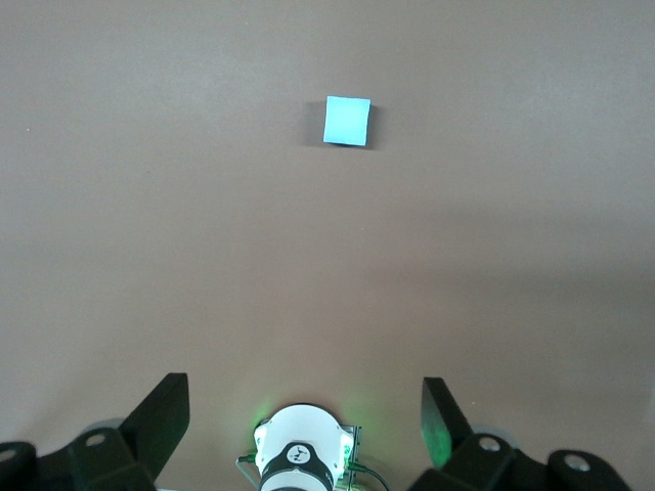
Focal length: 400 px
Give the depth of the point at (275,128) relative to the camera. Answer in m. Approximately 0.607 meters.
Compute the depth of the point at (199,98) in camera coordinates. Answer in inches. 23.6 inches or so.
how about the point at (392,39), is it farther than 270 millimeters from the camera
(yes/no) yes
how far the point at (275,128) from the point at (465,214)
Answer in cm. ~32.5 centimeters
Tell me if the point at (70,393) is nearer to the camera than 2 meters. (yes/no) yes
